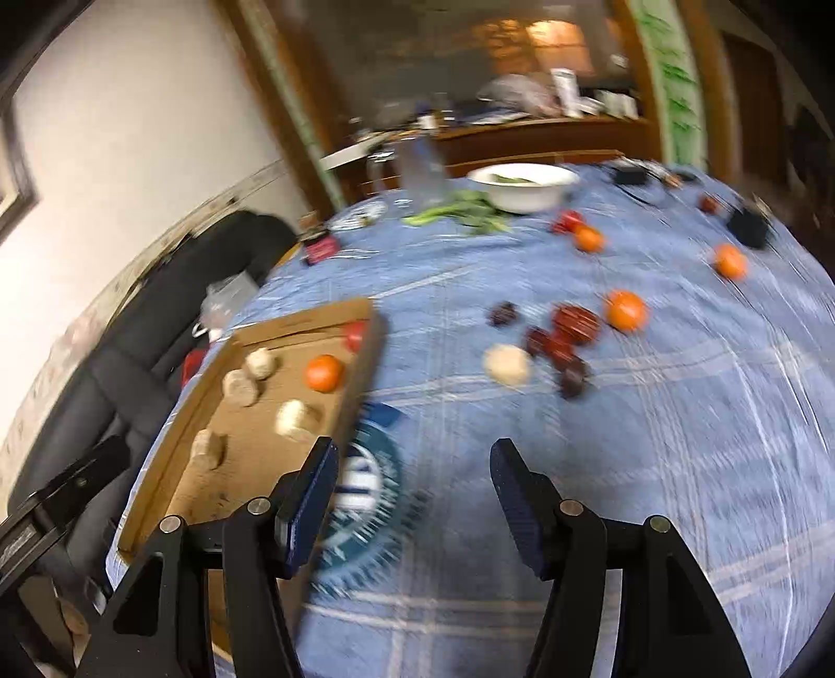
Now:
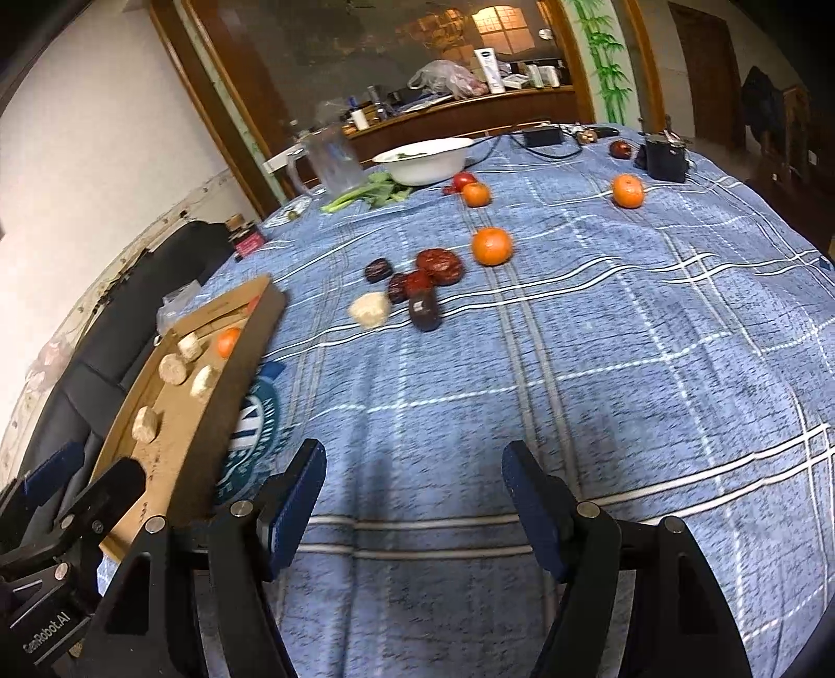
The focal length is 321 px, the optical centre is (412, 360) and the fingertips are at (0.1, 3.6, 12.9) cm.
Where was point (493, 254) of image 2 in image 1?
[630, 322]
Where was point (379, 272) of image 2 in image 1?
[508, 319]
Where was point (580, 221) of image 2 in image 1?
[694, 292]
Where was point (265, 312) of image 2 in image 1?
[369, 343]
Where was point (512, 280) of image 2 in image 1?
[645, 352]
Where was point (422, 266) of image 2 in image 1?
[563, 324]
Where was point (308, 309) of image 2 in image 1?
[418, 345]
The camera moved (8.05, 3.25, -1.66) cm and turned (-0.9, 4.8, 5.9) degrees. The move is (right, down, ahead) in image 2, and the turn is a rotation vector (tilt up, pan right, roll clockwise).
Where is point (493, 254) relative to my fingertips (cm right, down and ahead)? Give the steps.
Match in image 1: (630, 322)
Lens distortion: too large to triangulate
Depth by eye: about 23.1 cm
Right of the camera: about 6.2 cm
Down from the camera: about -8.1 cm
Offset = (right, down, depth) - fingertips = (6.2, -8.1, 23.1) - (0.1, 3.6, 12.9) = (6.1, -11.7, 10.2) cm
Between the fingers? no
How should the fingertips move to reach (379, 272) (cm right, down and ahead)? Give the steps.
Match in image 1: (508, 319)
Lens distortion: small
With the camera's turn undone = (508, 319) rotated by (0.9, -4.8, -5.9) degrees = (475, 307)
Parallax in x = 475 - 379 = 96 px
Pixels from centre = 475 - 412 = 63 px
Depth = (focal length * move right - pixels from centre * move ahead) / parallax = (321 * 8.05 - 63 * (-1.66)) / 96 = (2584.05 - (-104.58)) / 96 = 2688.63 / 96 = 28.0 cm
Right of the camera: about -3.0 cm
Down from the camera: about -7.8 cm
Offset = (right, down, depth) - fingertips = (-3.0, -7.8, 28.0) - (0.1, 3.6, 12.9) = (-3.1, -11.4, 15.1) cm
Between the fingers? no
